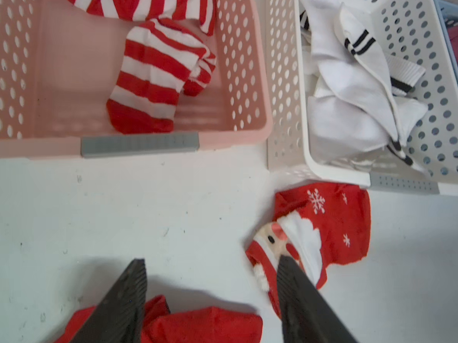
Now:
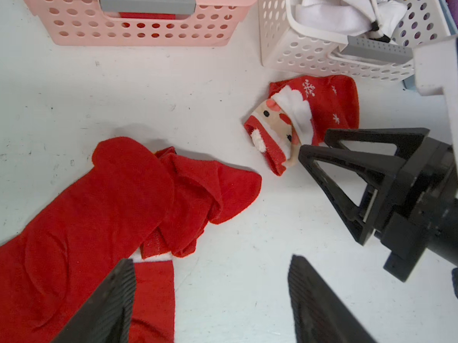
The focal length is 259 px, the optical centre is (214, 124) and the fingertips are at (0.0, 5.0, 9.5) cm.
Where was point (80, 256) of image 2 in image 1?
out of view
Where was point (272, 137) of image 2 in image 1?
[277, 273]
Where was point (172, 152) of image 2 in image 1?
[162, 315]
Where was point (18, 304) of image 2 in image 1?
out of view
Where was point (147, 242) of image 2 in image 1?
out of view
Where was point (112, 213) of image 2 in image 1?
out of view
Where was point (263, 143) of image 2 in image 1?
[267, 282]
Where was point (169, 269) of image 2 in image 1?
out of view
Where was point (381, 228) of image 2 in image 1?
out of view
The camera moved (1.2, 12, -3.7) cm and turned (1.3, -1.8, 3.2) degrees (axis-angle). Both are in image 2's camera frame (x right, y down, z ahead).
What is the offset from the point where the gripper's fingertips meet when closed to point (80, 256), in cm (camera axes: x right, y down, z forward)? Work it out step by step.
Same point in image 1: out of view, so can't triangulate
Depth by eye ≈ 21.0 cm
Right of the camera ≈ -10.8 cm
Down from the camera ≈ 10.0 cm
Offset = (right, down, depth) - fingertips = (-10.8, 10.0, 21.0) - (0.0, 5.0, 9.5) = (-10.8, 5.0, 11.5) cm
Is that point where the fingertips would close? no
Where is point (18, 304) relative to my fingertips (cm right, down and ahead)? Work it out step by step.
Same point in image 1: out of view, so can't triangulate
Depth by eye ≈ 19.2 cm
Right of the camera ≈ -14.5 cm
Down from the camera ≈ 12.6 cm
Offset = (right, down, depth) - fingertips = (-14.5, 12.6, 19.2) - (0.0, 5.0, 9.5) = (-14.5, 7.6, 9.7) cm
Is that point where the fingertips would close? no
